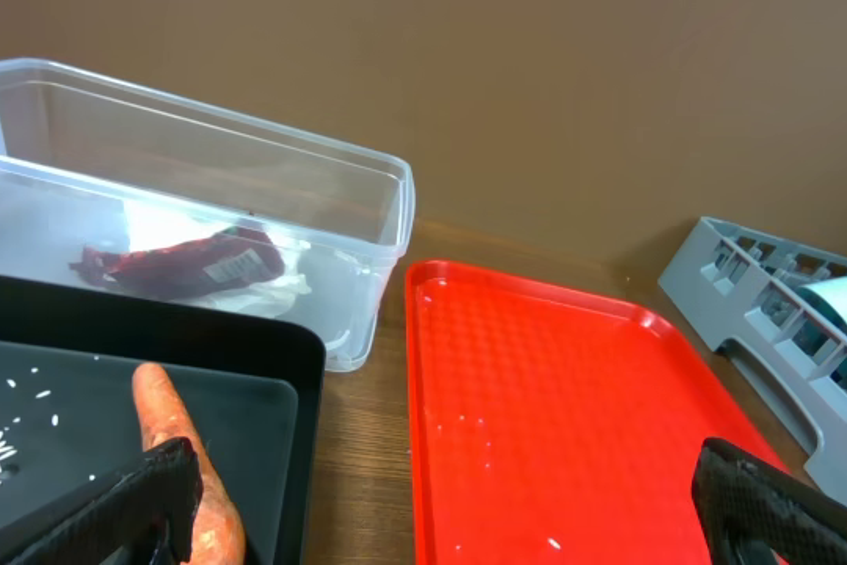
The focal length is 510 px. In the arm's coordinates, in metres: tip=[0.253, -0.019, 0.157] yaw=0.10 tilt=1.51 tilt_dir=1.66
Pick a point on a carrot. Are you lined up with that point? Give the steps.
Carrot: at (165, 422)
Where the gripper would land if lowered vertically: below the picture
Error right in the picture ≈ -0.102 m
Error up in the picture ≈ 0.116 m
Picture right, in the arm's axes = (cos(yaw), sin(yaw)) = (cos(0.10), sin(0.10)) = (0.995, 0.100)
Picture up, in the arm's axes = (-sin(yaw), cos(yaw)) = (-0.100, 0.995)
Move = error right × picture right + error up × picture up = -0.102 × (0.995, 0.100) + 0.116 × (-0.100, 0.995) = (-0.113, 0.105) m
Goal = tip + move = (0.253, -0.019) + (-0.113, 0.105) = (0.140, 0.086) m
Length of the move = √((-0.113)² + 0.105²) = 0.154 m
Lined up (within 0.02 m)? 0.154 ≥ 0.02, so no
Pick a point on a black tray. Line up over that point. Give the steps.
Black tray: at (242, 361)
Where the gripper would land if lowered vertically: below the picture
Error right in the picture ≈ -0.089 m
Error up in the picture ≈ 0.187 m
Picture right, in the arm's axes = (cos(yaw), sin(yaw)) = (cos(0.10), sin(0.10)) = (0.995, 0.100)
Picture up, in the arm's axes = (-sin(yaw), cos(yaw)) = (-0.100, 0.995)
Move = error right × picture right + error up × picture up = -0.089 × (0.995, 0.100) + 0.187 × (-0.100, 0.995) = (-0.107, 0.177) m
Goal = tip + move = (0.253, -0.019) + (-0.107, 0.177) = (0.146, 0.158) m
Length of the move = √((-0.107)² + 0.177²) = 0.207 m
Lined up already (within 0.02 m)? 0.207 ≥ 0.02, so no
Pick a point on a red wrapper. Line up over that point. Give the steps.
Red wrapper: at (232, 259)
Where the gripper would land if lowered vertically: below the picture
Error right in the picture ≈ -0.105 m
Error up in the picture ≈ 0.200 m
Picture right, in the arm's axes = (cos(yaw), sin(yaw)) = (cos(0.10), sin(0.10)) = (0.995, 0.100)
Picture up, in the arm's axes = (-sin(yaw), cos(yaw)) = (-0.100, 0.995)
Move = error right × picture right + error up × picture up = -0.105 × (0.995, 0.100) + 0.200 × (-0.100, 0.995) = (-0.124, 0.189) m
Goal = tip + move = (0.253, -0.019) + (-0.124, 0.189) = (0.129, 0.170) m
Length of the move = √((-0.124)² + 0.189²) = 0.226 m
Lined up already (within 0.02 m)? 0.226 ≥ 0.02, so no
